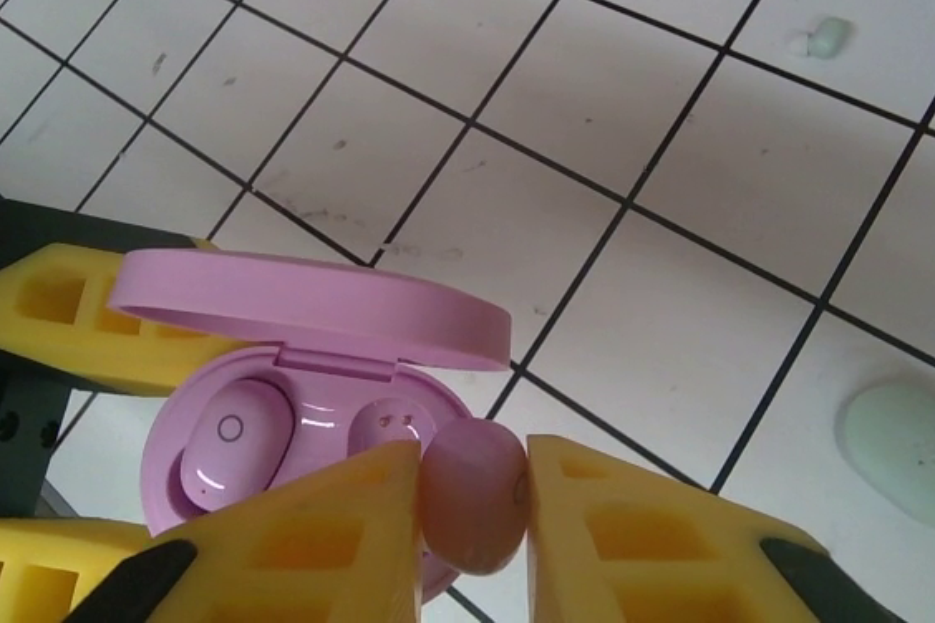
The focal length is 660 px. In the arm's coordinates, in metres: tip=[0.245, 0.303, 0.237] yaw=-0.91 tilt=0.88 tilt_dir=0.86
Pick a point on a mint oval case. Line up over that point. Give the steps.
Mint oval case: pixel (917, 449)
Spot straight below the gripper: (474, 473)
Offset right in the picture ≈ 0.125 m
Offset up in the picture ≈ 0.012 m
Picture right, in the arm's axes = (cos(yaw), sin(yaw)) = (cos(-0.91), sin(-0.91)) = (0.614, -0.790)
Picture up, in the arm's axes = (-sin(yaw), cos(yaw)) = (0.790, 0.614)
Move = offset right * picture right + offset up * picture up = 0.125 * (0.614, -0.790) + 0.012 * (0.790, 0.614) = (0.086, -0.091) m
Goal = tip + move = (0.245, 0.303) + (0.086, -0.091) = (0.331, 0.212) m
Distance to move = sqrt(0.086^2 + (-0.091)^2) = 0.125 m
Lined up already (within 0.02 m)? 0.125 >= 0.02, so no
